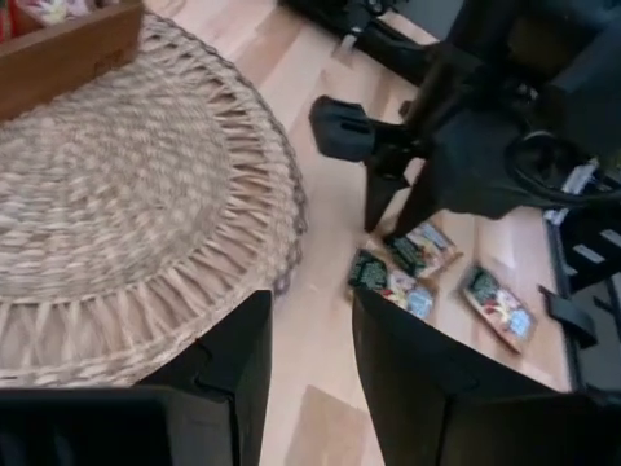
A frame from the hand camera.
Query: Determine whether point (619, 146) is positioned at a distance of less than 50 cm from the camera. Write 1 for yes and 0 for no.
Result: 1
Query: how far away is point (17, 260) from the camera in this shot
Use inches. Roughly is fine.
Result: Its depth is about 8 in.
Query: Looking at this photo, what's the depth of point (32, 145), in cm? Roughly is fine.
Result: About 25 cm from the camera.
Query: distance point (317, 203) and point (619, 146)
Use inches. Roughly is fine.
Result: 8 in
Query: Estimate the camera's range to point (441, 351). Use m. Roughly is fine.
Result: 0.07 m, roughly.
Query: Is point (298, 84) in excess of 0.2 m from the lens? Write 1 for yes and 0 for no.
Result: 1
